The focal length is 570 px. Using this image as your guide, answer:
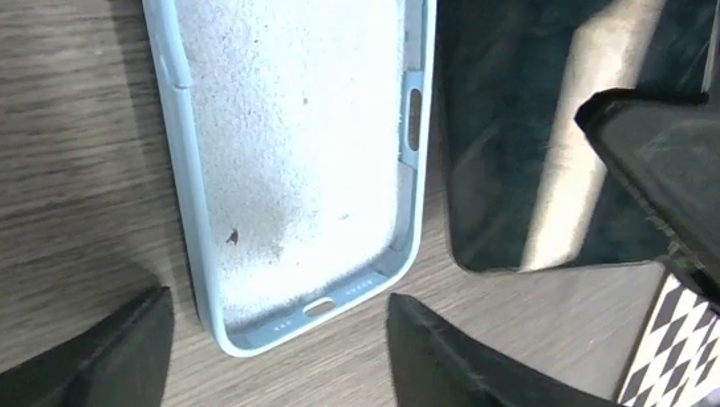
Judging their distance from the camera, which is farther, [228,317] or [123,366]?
[228,317]

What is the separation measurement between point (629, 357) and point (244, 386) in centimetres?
36.5

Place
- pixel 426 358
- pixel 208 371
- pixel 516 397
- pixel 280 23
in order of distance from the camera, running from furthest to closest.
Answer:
1. pixel 208 371
2. pixel 280 23
3. pixel 426 358
4. pixel 516 397

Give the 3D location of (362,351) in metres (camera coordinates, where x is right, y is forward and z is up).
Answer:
(0.000, 0.215, -0.056)

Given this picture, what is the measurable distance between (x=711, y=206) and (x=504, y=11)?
0.08 meters

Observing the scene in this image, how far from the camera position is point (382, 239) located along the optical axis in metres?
0.19

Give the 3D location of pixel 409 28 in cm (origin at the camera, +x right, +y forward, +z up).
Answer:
(1.3, 16.5, 4.9)

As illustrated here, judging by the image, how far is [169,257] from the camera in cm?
14.1

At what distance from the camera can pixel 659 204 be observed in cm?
15.9

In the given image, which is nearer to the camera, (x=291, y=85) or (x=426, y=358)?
(x=426, y=358)

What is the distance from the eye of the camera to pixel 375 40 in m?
0.16

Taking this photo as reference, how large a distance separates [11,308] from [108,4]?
6.9 cm

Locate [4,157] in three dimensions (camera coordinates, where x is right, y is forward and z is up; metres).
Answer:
(-0.071, 0.106, 0.009)

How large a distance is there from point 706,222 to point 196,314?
13.7 centimetres

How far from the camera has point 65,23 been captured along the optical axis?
0.10 meters

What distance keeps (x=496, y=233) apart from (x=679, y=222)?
62 mm

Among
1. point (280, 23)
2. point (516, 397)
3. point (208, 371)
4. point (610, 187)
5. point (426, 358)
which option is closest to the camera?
point (516, 397)

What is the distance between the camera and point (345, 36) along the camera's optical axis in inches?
5.95

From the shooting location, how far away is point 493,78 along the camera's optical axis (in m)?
0.19

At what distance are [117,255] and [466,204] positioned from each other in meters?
0.12

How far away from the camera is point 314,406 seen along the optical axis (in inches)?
8.19

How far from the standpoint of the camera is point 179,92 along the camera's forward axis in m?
0.12
